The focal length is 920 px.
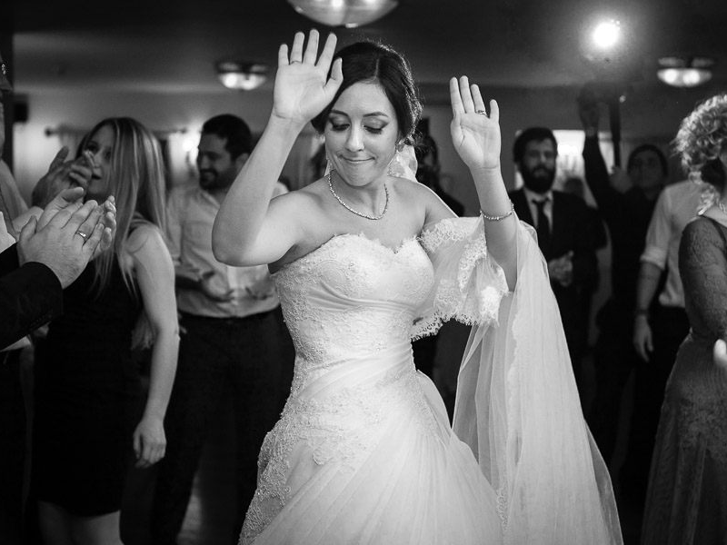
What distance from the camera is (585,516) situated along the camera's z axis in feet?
7.06

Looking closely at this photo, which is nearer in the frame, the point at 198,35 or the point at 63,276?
the point at 63,276

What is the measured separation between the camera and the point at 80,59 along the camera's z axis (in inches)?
183

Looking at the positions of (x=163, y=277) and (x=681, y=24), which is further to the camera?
(x=681, y=24)

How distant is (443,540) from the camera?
1.92m

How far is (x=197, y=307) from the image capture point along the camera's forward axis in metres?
3.47

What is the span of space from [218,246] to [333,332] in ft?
1.20

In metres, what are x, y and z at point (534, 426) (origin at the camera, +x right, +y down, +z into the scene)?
(0.40, 0.36, 2.15)

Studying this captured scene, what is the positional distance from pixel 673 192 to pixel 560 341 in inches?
75.7

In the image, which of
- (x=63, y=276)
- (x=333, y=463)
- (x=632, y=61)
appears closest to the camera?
(x=63, y=276)

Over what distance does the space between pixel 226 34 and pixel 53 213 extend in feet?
9.47

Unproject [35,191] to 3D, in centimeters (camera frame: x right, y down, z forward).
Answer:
(-101, -25, 284)

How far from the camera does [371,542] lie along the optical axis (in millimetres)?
1888

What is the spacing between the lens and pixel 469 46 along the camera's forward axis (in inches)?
162

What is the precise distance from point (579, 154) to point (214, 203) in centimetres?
163

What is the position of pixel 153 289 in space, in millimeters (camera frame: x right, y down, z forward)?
(-580, 46, 2541)

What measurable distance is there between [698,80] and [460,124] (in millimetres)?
2403

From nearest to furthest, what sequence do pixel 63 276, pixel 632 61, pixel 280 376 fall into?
1. pixel 63 276
2. pixel 280 376
3. pixel 632 61

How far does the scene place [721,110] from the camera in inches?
109

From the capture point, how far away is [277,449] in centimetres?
206

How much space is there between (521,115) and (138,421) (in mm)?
2233

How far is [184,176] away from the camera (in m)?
4.56

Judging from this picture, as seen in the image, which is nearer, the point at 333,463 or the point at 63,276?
the point at 63,276
